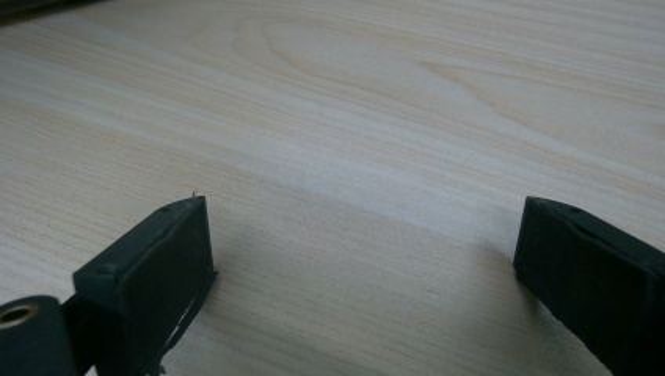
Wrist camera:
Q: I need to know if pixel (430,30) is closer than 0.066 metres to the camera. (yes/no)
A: no
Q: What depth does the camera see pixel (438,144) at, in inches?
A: 4.7 inches
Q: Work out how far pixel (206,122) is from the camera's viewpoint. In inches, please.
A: 4.9 inches
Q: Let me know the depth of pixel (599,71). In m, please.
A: 0.135 metres
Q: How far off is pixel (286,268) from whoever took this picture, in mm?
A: 99 millimetres
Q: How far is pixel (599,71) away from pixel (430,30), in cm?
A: 6.9 centimetres
